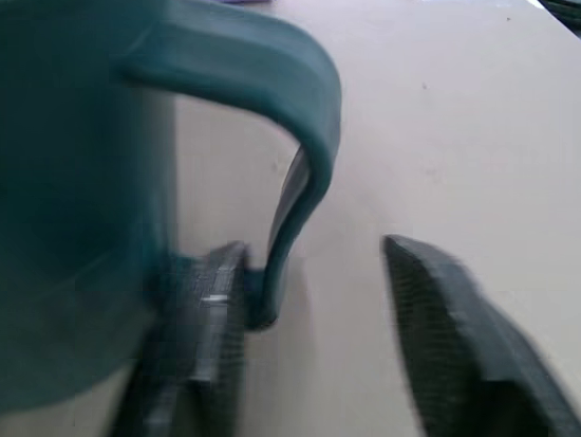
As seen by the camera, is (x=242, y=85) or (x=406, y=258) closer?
(x=242, y=85)

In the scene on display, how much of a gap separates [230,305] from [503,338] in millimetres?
43

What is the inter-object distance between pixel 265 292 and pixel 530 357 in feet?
0.178

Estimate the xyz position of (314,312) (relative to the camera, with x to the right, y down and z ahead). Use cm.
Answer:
(0.6, 2.4, 10.6)

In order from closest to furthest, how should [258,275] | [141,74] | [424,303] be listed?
1. [141,74]
2. [424,303]
3. [258,275]

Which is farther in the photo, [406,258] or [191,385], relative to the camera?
[406,258]

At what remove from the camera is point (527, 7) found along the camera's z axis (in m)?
0.282

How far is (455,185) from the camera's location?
153 mm

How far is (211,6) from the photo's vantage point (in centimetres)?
6.6

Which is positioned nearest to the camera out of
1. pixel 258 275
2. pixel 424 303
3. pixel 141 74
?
pixel 141 74

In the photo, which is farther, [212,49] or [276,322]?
[276,322]

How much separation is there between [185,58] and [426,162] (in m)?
0.121

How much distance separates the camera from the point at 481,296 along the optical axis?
0.235 feet

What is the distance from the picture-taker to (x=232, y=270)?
0.077 meters

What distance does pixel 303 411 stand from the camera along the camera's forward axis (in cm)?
9.3

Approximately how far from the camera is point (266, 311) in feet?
0.335

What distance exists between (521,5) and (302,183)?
0.294 metres

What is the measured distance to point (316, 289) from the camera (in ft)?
0.358

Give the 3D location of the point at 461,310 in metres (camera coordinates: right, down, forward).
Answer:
(0.027, 0.015, 0.068)

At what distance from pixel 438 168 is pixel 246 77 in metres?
0.117

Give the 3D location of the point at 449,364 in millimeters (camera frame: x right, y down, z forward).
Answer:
(25, 23, 68)

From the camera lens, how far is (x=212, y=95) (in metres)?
0.058
